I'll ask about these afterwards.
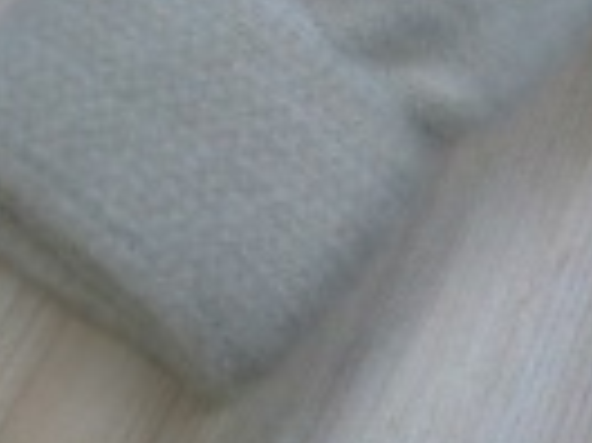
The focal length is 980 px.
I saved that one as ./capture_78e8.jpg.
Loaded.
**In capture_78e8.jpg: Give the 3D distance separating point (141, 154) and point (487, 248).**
The distance is about 7.7 centimeters.

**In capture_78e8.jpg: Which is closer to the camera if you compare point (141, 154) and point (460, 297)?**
Looks like point (141, 154).

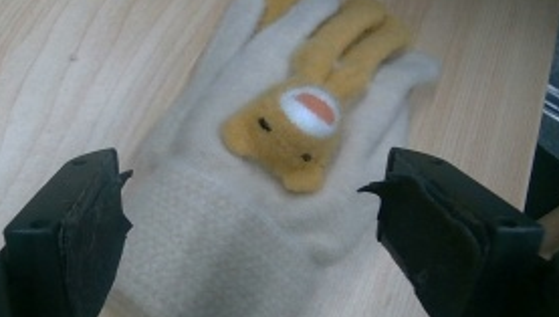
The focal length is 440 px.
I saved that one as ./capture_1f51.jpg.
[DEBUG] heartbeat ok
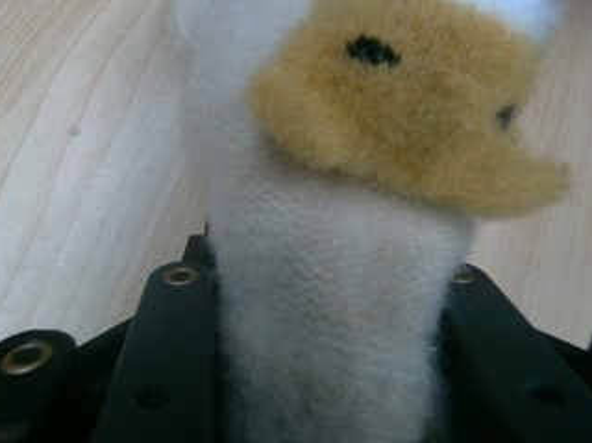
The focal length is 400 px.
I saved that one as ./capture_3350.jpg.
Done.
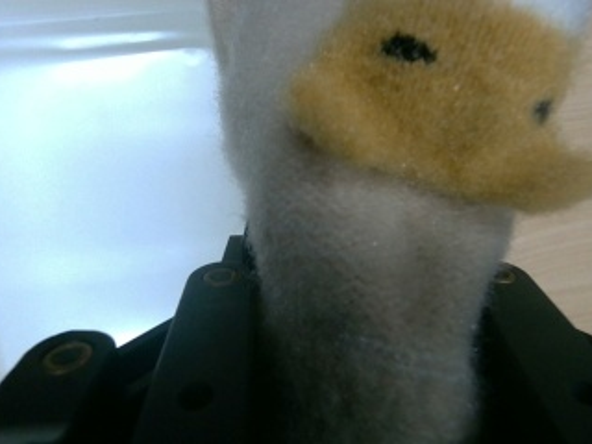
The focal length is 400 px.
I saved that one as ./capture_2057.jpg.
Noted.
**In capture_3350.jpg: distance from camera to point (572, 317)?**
Estimated at 16.1 centimeters.

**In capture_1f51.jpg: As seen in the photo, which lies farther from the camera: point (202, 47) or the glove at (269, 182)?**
The more distant is point (202, 47).

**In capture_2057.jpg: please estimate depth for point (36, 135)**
The camera is 23.9 centimeters from point (36, 135).

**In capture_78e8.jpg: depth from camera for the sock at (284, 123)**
16.9 centimeters.

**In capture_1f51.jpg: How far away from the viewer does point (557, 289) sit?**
It's 7.0 centimeters away.

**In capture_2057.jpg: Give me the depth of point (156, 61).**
Point (156, 61) sits about 25.1 centimeters away.

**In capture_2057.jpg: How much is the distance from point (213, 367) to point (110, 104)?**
It's about 23.4 centimeters.

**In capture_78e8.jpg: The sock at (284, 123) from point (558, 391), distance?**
Roughly 8.0 centimeters.

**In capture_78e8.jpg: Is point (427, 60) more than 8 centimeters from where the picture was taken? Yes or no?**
yes

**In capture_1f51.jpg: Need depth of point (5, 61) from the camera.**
The camera is 19.3 centimeters from point (5, 61).

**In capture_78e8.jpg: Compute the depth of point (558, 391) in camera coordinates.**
Estimated at 19.7 centimeters.

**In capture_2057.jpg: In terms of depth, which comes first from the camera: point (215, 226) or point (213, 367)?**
Point (213, 367) is closer to the camera.

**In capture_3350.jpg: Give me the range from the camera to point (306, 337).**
The camera is 6.6 centimeters from point (306, 337).

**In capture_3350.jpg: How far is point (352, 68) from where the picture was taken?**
The camera is 6.2 centimeters from point (352, 68).

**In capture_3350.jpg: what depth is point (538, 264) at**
16.5 centimeters, roughly.

